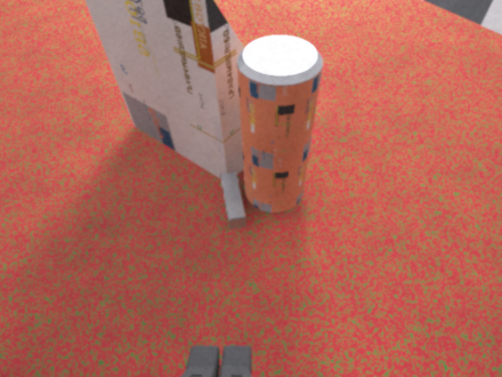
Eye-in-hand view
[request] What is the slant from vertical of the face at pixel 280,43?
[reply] 90 deg
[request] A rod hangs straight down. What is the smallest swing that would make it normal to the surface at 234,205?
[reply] 0 deg
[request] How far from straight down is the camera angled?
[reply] 39 deg
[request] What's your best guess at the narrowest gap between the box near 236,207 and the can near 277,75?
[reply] 0.5 cm
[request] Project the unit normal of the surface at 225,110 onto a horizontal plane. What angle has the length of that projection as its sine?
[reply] 89 deg
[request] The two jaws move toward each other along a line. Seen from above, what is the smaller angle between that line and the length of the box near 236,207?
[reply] 79 deg
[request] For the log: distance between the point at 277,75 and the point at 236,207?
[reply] 12.2 cm
